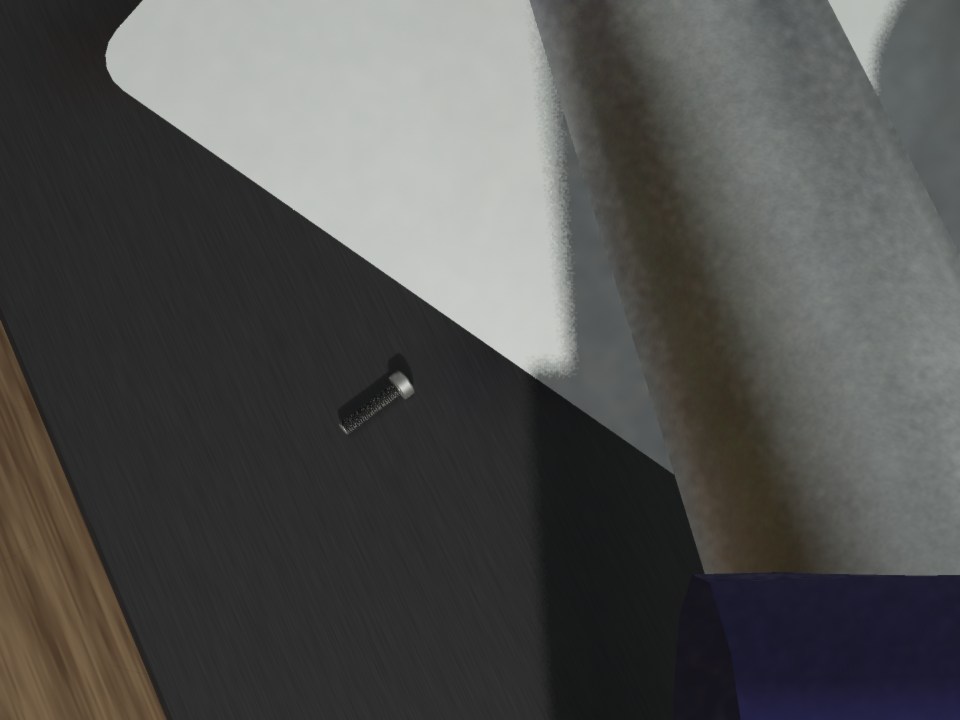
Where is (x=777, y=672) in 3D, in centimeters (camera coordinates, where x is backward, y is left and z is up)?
(-20.2, -3.6, -3.8)

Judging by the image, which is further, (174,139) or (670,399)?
(174,139)

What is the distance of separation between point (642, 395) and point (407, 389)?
80 mm

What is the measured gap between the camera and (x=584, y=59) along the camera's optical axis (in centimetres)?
32.7

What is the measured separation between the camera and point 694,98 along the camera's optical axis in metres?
0.297

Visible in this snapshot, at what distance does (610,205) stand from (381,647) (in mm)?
273

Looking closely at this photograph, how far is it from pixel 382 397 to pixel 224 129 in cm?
11.7

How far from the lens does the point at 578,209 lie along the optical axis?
591mm

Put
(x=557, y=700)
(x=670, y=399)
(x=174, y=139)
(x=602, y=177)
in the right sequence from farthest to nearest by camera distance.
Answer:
(x=174, y=139), (x=557, y=700), (x=602, y=177), (x=670, y=399)

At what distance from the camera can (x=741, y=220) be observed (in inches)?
10.83

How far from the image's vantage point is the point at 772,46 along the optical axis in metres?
0.302

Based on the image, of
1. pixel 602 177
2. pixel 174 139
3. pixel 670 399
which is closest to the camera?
pixel 670 399

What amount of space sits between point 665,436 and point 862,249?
4.4 centimetres

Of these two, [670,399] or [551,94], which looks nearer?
[670,399]

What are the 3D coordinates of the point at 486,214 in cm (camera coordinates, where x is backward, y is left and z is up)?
(-59.0, -0.2, 5.1)

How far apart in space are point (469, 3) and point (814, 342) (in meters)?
0.386

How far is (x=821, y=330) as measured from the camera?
0.254 metres

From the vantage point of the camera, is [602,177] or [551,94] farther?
[551,94]

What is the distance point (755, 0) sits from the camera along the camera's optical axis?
31.1cm

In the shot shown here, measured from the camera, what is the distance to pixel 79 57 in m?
0.607

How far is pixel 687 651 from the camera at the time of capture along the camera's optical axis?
0.798 feet

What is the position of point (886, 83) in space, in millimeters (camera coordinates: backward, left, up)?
(-606, -147, 100)

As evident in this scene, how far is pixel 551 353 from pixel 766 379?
32.1 centimetres
